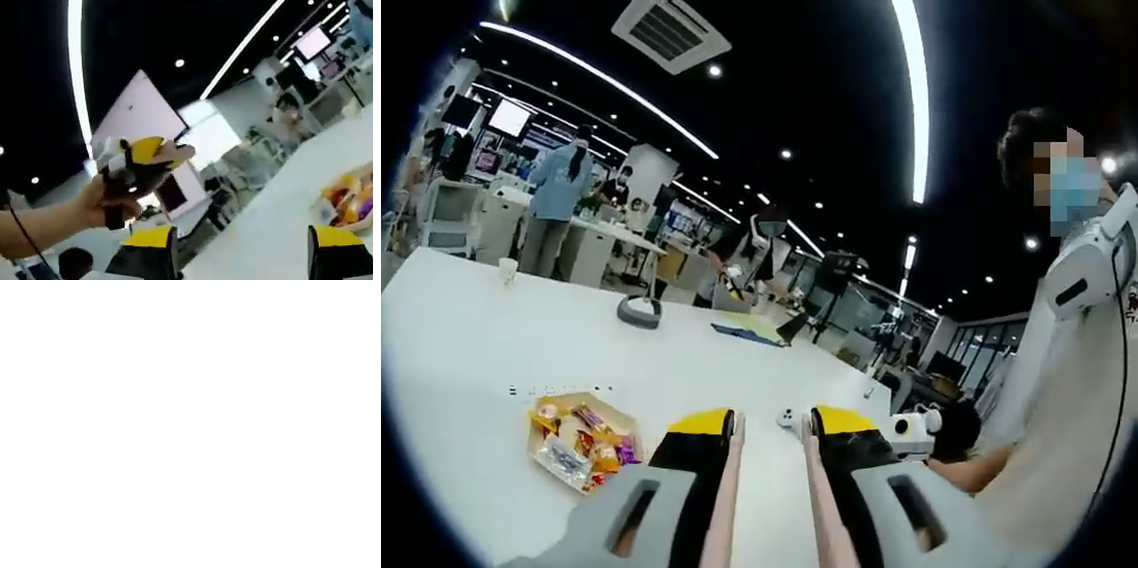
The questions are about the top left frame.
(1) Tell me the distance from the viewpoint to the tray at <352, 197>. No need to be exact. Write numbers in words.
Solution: Thirty-two centimetres.
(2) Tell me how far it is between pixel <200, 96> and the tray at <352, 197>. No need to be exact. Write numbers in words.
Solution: Five hundred twenty-three centimetres.
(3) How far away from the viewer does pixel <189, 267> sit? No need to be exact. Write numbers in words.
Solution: Seventy centimetres.
